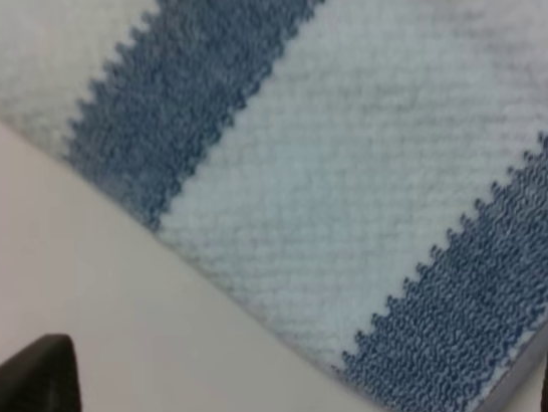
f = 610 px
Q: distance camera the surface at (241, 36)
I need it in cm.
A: I'd say 23.5 centimeters.
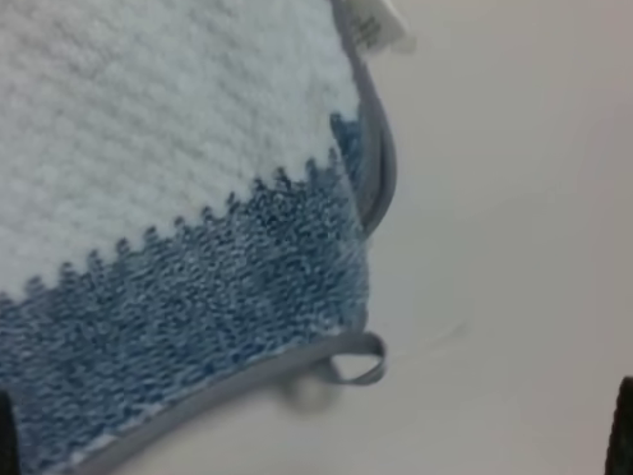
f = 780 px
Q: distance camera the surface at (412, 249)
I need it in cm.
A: I'd say 27.9 centimeters.
